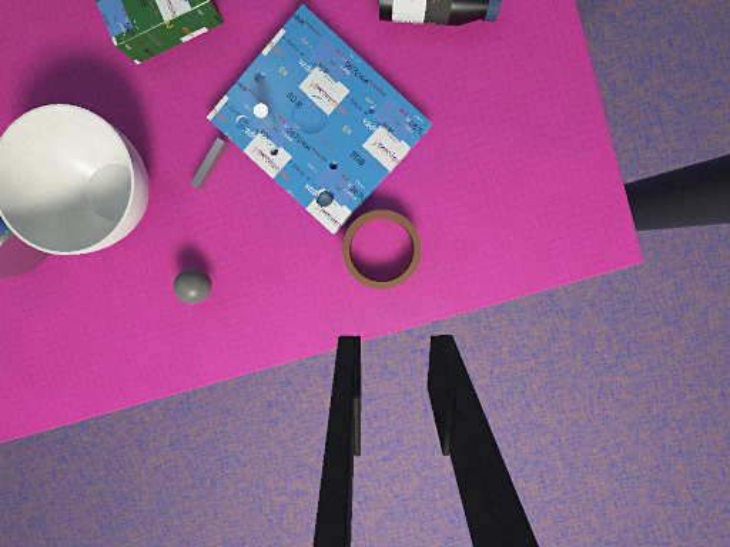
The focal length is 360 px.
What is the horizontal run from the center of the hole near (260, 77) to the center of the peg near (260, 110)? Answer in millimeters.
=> 53
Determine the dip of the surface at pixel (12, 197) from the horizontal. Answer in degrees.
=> 79
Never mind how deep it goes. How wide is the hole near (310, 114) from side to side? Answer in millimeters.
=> 44
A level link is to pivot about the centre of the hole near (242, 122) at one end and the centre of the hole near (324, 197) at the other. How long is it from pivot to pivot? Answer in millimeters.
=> 131
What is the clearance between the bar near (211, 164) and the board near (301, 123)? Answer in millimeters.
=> 7
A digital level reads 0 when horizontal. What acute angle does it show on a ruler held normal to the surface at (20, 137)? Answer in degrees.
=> 8
